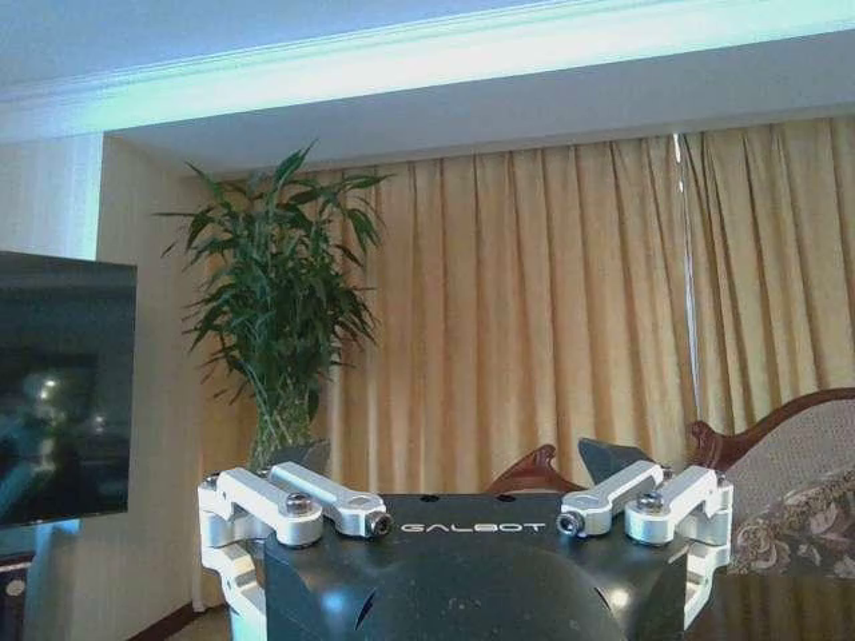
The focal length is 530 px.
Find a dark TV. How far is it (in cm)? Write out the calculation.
Location: (67, 310)
Edge pixels: (68, 259), (68, 518)
Span in pixels = 518 - 259 = 259 px
Actual span ≈ 93.1 cm
Distance from the camera = focal length × actual span / span in pixels = 530 × 93.1 / 259 = 190.5 cm
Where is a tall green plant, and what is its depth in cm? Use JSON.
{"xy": [281, 307], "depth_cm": 200.0}
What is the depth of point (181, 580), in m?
2.575
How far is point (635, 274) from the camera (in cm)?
252.2
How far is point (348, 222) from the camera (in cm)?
282.6
